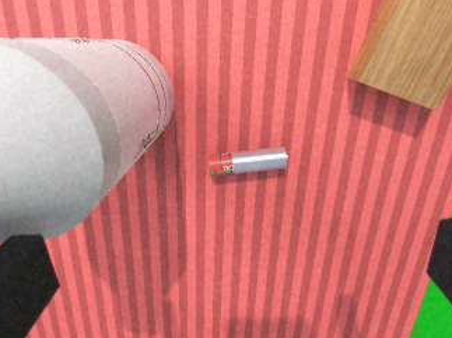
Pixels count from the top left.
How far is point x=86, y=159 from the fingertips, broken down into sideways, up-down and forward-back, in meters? left by 0.046; up by 0.023; forward by 0.015
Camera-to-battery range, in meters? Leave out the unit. 0.205
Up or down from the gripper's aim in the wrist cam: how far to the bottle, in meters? up by 0.034
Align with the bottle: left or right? left
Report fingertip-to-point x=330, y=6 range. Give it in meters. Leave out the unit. 0.157
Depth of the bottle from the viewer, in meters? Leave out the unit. 0.080
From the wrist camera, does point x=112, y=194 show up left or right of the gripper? left
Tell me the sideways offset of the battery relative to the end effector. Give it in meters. right by 0.008
